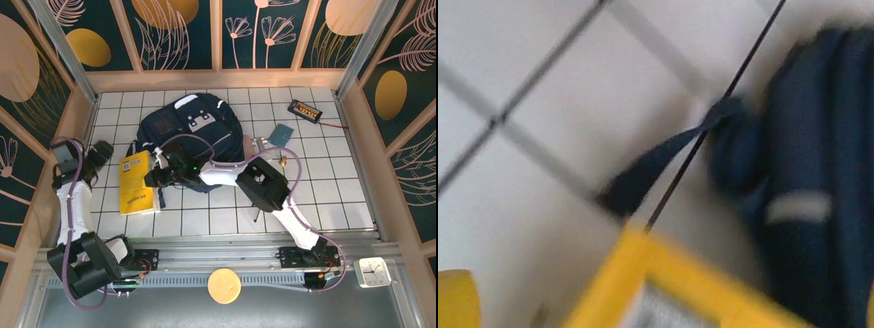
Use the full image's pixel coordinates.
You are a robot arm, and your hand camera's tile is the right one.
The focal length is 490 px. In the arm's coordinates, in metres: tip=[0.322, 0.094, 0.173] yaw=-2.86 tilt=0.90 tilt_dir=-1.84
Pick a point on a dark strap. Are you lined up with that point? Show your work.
Dark strap: at (662, 164)
Going straight down, the gripper lands at: (481, 270)
Gap right in the picture ≈ 0.088 m
Gap up in the picture ≈ 0.056 m
Picture right, in the arm's axes = (cos(yaw), sin(yaw)) = (cos(-2.86), sin(-2.86)) = (-0.961, -0.278)
Picture up, in the arm's axes = (-sin(yaw), cos(yaw)) = (0.278, -0.961)
Move = gap right · picture right + gap up · picture up = 0.088 · (-0.961, -0.278) + 0.056 · (0.278, -0.961) = (-0.069, -0.078) m
Target = tip + move = (0.322, 0.094) + (-0.069, -0.078) = (0.253, 0.016) m
Length of the move = √((-0.069)² + (-0.078)²) = 0.104 m
Lined up (within 0.02 m)? 0.104 ≥ 0.02, so no
